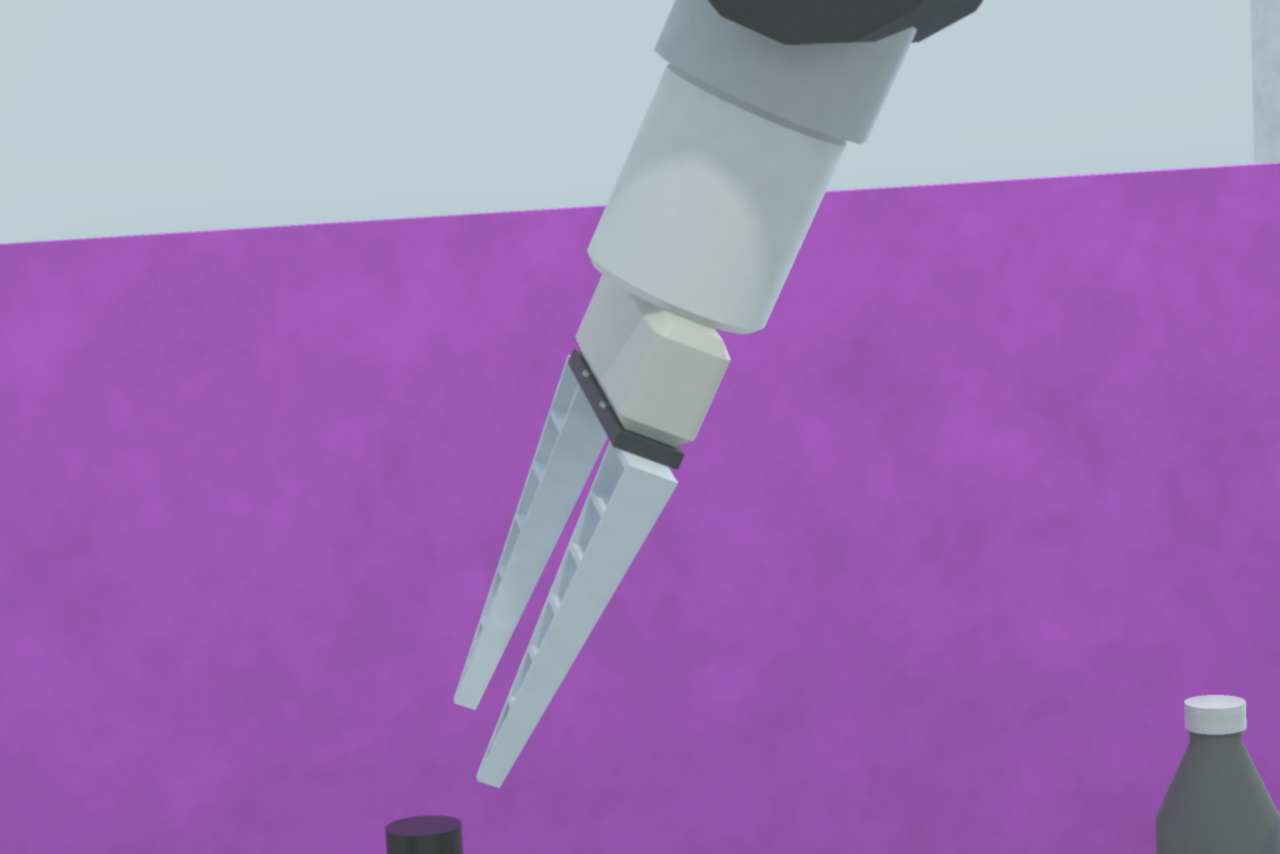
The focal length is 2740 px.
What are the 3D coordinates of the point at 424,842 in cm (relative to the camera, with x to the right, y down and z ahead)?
(-8.3, 16.0, 105.5)

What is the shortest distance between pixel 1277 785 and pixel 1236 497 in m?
0.186

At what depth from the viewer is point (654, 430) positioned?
2.823 ft

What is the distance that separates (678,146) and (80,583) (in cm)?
71.8

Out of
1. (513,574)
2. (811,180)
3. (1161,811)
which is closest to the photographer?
(811,180)

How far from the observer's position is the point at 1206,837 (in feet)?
4.389

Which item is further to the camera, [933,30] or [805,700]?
[805,700]

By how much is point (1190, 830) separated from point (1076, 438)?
36.0cm

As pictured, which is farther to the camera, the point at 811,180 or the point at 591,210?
the point at 591,210

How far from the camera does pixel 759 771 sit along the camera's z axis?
160.8 centimetres

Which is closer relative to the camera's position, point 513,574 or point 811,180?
point 811,180

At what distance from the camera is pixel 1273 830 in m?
1.346

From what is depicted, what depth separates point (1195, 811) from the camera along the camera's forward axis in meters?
1.344

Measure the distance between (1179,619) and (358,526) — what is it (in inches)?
20.33

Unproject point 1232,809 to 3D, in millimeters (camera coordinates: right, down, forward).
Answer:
(290, 187, 1339)

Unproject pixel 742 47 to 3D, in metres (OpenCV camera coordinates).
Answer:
(0.032, -0.117, 0.841)

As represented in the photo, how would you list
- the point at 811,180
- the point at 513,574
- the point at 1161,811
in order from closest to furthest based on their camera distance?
the point at 811,180
the point at 513,574
the point at 1161,811

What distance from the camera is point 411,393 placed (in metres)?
1.523

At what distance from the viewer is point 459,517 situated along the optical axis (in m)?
1.539

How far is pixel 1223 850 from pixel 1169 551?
1.192ft

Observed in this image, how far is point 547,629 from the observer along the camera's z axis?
2.915ft

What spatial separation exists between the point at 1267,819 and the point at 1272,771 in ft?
1.236

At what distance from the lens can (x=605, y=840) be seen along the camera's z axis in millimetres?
1584
